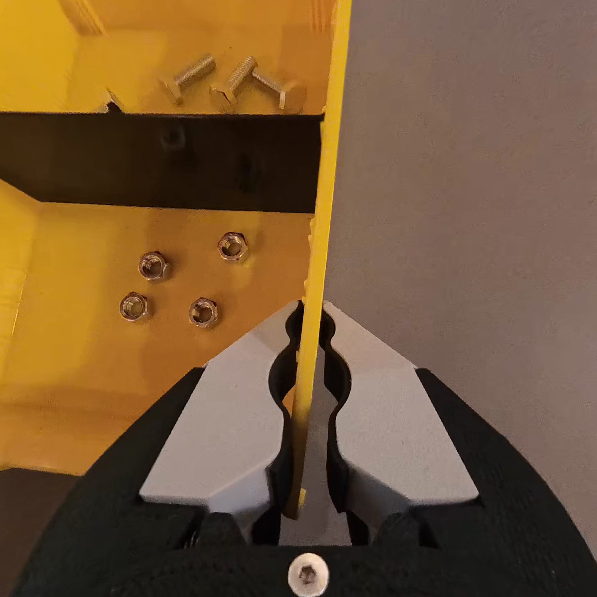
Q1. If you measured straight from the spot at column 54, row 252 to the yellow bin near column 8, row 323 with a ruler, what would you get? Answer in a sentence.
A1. Measured point to point, the spot at column 54, row 252 and the yellow bin near column 8, row 323 are 50 millimeters apart.

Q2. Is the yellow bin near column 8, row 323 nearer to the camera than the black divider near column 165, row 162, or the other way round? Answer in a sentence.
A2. Between the black divider near column 165, row 162 and the yellow bin near column 8, row 323, the one closer to the camera is the black divider.

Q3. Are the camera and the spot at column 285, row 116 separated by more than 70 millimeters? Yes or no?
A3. yes

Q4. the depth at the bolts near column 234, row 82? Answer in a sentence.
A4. Measured from the camera, the bolts near column 234, row 82 are 232 millimeters away.

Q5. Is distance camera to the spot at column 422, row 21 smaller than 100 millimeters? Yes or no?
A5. no

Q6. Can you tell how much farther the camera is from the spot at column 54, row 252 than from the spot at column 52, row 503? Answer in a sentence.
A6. The front-to-back separation from the spot at column 52, row 503 back to the spot at column 54, row 252 is 35 millimeters.

